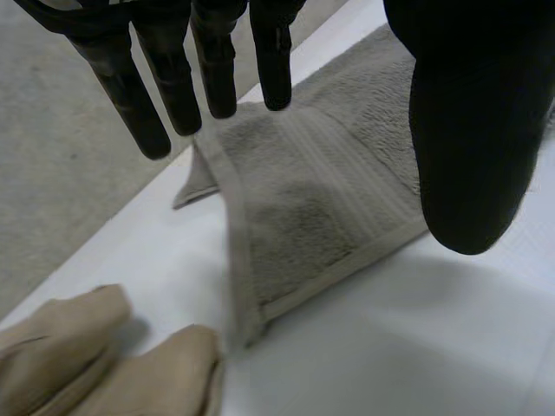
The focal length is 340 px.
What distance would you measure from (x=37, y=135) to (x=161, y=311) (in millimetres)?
395

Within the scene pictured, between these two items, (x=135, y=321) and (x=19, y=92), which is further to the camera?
(x=19, y=92)

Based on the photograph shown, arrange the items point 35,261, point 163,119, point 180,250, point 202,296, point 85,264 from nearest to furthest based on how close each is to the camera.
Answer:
point 202,296 → point 180,250 → point 85,264 → point 35,261 → point 163,119

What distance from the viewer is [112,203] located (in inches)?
20.59

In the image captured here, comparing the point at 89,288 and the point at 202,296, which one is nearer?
the point at 202,296

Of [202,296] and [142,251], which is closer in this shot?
[202,296]

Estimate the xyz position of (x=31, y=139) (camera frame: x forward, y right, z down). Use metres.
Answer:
(0.458, -0.335, -0.097)

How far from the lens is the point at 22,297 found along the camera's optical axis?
46.8cm

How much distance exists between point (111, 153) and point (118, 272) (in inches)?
10.61

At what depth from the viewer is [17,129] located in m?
0.449

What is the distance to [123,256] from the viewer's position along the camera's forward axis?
0.342 m

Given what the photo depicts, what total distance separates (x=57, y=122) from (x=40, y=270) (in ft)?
0.692

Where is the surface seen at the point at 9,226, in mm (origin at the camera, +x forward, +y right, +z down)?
(453, -362, 21)

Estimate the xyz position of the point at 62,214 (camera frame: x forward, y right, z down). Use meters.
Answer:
(0.486, -0.311, 0.005)

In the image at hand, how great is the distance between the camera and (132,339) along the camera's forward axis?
0.672ft

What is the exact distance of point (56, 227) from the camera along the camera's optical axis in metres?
0.484

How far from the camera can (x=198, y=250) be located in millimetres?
245

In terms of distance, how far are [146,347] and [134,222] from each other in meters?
0.255

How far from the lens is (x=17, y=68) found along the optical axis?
1.453ft

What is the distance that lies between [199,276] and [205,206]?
3.89 inches

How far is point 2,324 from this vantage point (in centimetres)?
44.3

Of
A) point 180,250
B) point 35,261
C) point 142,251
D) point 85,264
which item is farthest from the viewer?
point 35,261

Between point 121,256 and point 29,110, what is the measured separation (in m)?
0.278
